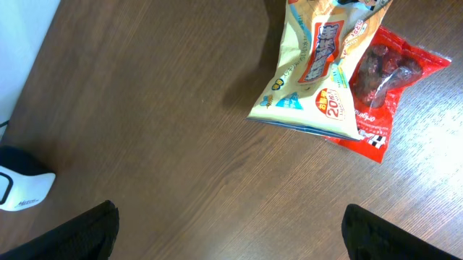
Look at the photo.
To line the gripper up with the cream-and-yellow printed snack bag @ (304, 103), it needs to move 8.6 centimeters right.
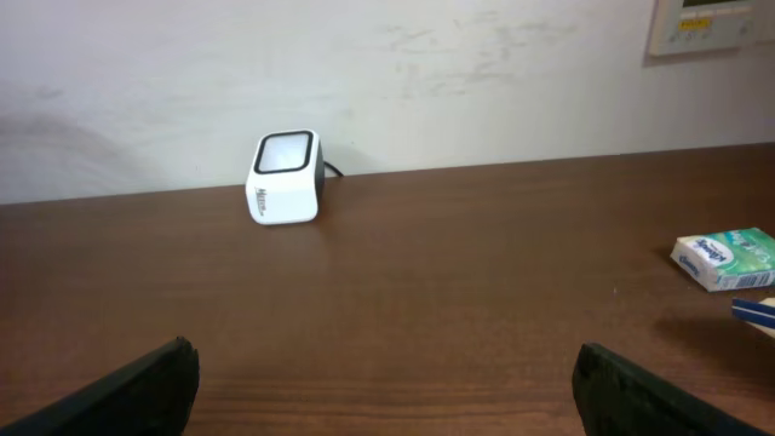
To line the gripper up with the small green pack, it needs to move 28.7 centimeters right.
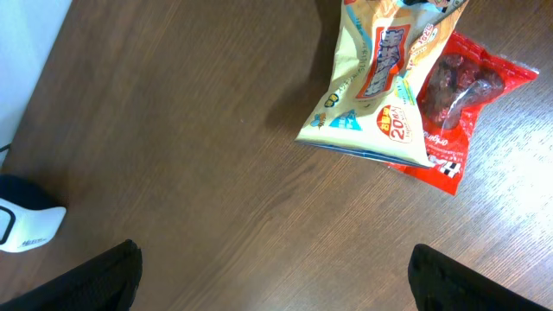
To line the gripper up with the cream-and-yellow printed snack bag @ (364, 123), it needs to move 8.7 centimeters right.
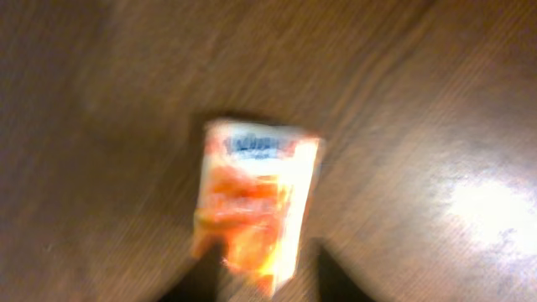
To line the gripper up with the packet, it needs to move 0.2 centimeters left.
